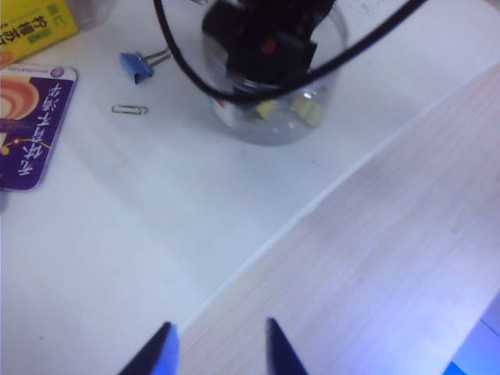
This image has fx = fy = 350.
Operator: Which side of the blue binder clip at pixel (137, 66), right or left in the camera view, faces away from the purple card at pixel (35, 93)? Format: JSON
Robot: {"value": "right"}
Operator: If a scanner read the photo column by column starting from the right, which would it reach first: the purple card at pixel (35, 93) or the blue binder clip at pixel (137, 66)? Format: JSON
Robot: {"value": "the blue binder clip"}
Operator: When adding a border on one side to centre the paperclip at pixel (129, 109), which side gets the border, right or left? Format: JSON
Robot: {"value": "left"}
